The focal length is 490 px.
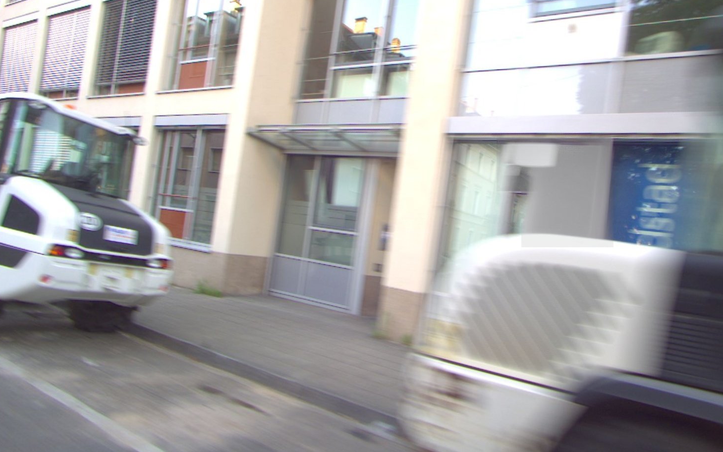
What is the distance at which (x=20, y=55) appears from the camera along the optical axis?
16526 millimetres

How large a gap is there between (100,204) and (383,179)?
4978 millimetres

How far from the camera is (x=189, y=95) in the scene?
1091 centimetres

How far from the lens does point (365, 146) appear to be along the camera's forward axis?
9241 mm

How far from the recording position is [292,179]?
35.7 feet

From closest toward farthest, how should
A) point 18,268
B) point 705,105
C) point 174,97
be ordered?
point 705,105, point 18,268, point 174,97

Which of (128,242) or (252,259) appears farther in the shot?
(252,259)

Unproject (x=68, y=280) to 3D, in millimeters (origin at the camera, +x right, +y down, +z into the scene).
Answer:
(-2824, 513, 5021)

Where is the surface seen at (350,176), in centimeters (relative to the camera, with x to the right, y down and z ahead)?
(-20, -92, 965)

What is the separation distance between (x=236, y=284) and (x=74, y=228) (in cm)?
495

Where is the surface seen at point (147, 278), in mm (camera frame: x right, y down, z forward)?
(-2376, 568, 5718)

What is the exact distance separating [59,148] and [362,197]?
4931 millimetres

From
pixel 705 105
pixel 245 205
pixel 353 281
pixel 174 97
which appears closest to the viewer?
pixel 705 105

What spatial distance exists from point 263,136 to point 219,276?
2.81 meters

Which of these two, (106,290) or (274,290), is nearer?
(106,290)

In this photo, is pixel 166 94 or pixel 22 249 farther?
pixel 166 94

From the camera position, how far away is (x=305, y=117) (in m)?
10.5

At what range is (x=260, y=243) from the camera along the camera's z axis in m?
10.4

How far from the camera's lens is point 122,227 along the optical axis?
5458mm

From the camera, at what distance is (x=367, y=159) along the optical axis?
30.7 feet

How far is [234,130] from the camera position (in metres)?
9.96

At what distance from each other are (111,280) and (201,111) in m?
5.94

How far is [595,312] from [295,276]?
866cm
